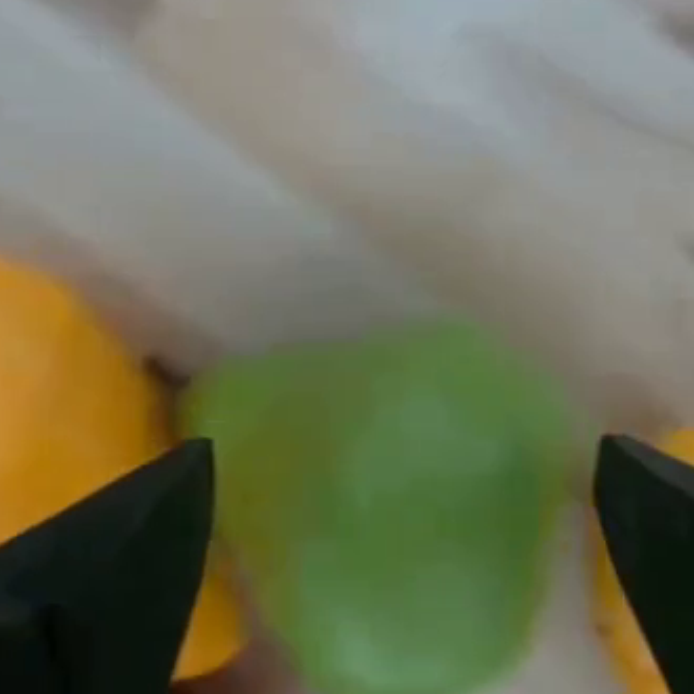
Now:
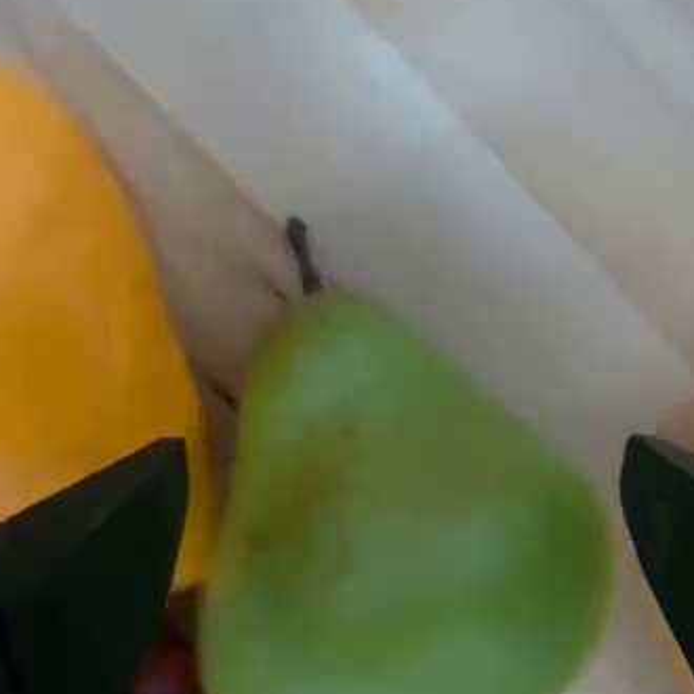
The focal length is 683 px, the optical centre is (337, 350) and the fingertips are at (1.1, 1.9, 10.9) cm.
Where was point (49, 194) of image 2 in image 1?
[61, 364]
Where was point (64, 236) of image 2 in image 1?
[75, 403]
